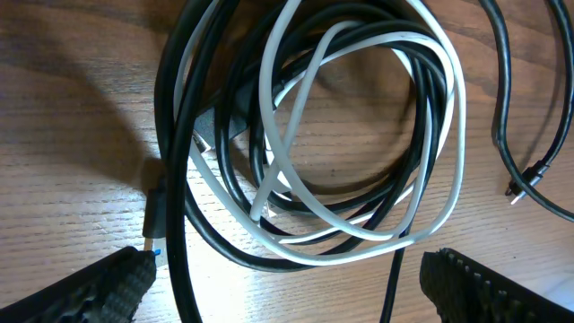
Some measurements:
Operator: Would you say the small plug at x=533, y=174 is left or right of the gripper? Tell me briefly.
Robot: The lateral correction needed for the small plug at x=533, y=174 is to the right.
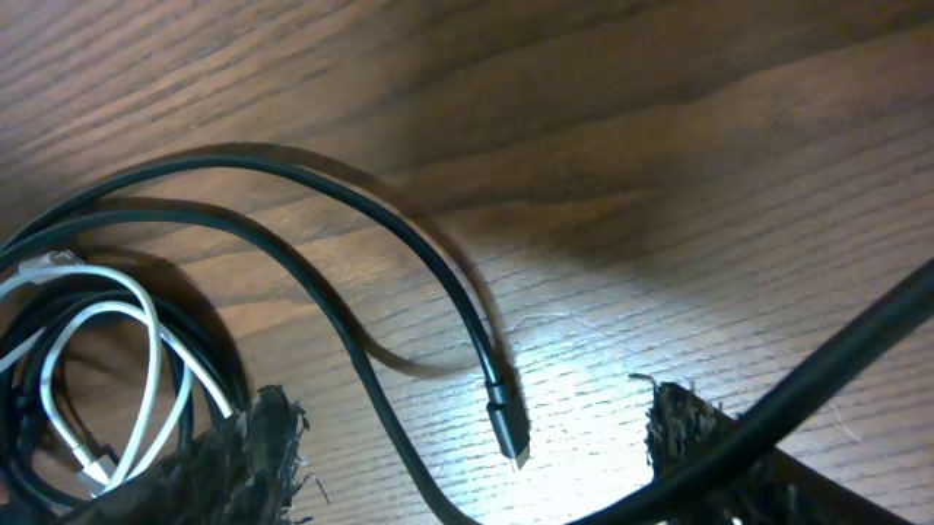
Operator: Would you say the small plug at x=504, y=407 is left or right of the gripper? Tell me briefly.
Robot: The lateral correction needed for the small plug at x=504, y=407 is to the right.
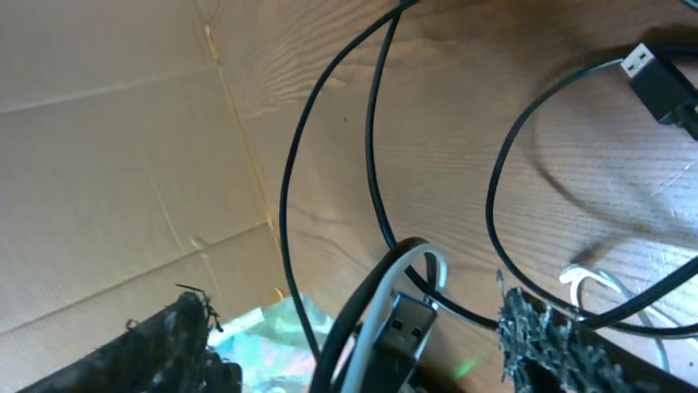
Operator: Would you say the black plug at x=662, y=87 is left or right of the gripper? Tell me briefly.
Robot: The lateral correction needed for the black plug at x=662, y=87 is to the right.
